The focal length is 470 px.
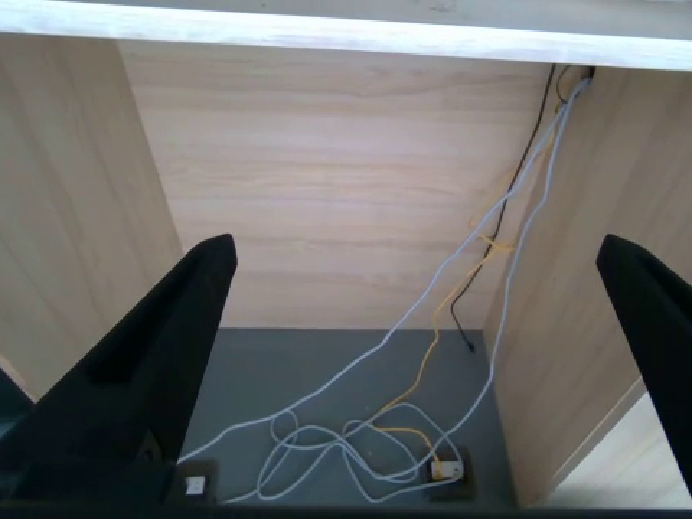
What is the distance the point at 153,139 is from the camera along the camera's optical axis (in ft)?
2.846

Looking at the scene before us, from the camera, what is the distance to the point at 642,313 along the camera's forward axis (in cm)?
10.5

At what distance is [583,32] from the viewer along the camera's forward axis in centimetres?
26.5

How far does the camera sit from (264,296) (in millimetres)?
1151

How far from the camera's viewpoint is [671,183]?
1.750ft

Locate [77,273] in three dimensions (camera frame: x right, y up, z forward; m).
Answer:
(-0.352, -0.019, 0.670)

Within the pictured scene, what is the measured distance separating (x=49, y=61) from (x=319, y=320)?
0.767 m

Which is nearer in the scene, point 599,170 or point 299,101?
point 599,170

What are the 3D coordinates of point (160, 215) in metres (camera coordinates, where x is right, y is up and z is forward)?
(-0.341, 0.080, 0.933)

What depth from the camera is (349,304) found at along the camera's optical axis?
1.166 meters

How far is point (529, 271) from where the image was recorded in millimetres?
919

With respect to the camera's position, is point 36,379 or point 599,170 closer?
point 36,379

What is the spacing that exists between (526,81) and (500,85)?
1.65 inches

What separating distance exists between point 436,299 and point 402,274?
0.113m

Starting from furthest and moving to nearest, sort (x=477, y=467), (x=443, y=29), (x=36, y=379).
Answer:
(x=477, y=467), (x=36, y=379), (x=443, y=29)

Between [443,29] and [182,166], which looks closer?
[443,29]

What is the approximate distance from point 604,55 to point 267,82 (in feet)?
1.999

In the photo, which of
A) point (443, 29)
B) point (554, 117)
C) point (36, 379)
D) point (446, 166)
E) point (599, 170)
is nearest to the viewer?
point (443, 29)

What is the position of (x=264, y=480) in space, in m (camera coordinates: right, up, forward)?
(-0.165, -0.459, 1.006)

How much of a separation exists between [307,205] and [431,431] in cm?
56.2

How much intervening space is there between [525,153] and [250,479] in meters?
0.842

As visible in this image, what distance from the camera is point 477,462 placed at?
1.011 metres

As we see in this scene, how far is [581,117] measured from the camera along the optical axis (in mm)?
734
